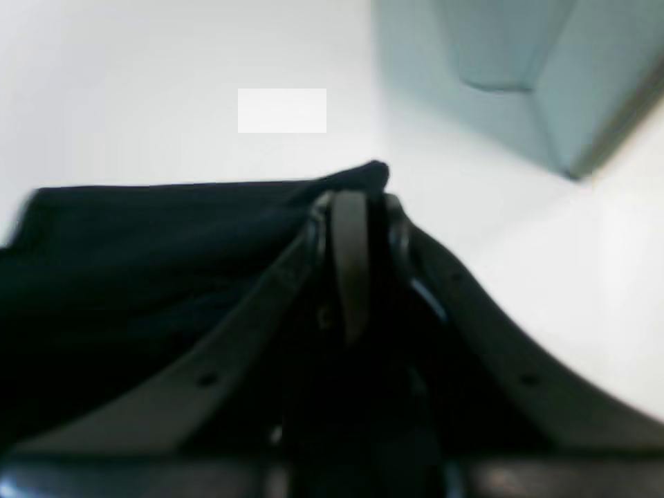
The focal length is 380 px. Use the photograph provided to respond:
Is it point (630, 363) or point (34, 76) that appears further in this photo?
point (34, 76)

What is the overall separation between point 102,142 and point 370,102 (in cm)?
18.9

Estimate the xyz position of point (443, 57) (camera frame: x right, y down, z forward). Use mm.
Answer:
(100, -170, 327)

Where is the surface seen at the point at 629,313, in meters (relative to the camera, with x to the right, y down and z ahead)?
(0.169, 0.037, 0.198)

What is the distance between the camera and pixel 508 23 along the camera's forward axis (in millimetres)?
339

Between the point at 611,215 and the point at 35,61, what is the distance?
1.456ft

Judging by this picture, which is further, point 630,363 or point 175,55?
point 175,55

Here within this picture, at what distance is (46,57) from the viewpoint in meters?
0.323

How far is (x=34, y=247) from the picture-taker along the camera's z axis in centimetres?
21.2

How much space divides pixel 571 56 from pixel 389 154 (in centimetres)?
14.4

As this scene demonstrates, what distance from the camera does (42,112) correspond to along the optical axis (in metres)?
0.288

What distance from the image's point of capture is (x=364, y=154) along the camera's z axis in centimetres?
26.4

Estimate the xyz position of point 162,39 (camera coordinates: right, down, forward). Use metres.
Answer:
(-0.141, -0.177, 0.336)

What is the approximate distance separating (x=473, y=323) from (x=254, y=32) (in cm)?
35.6

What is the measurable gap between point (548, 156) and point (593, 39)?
0.253 feet

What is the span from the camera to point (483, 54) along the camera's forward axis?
33.0 centimetres

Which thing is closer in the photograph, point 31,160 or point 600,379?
point 600,379

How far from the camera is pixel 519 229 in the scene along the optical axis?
229mm

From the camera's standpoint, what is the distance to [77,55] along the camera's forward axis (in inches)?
12.74

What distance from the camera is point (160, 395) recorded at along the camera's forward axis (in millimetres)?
58

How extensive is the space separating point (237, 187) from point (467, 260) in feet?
0.477
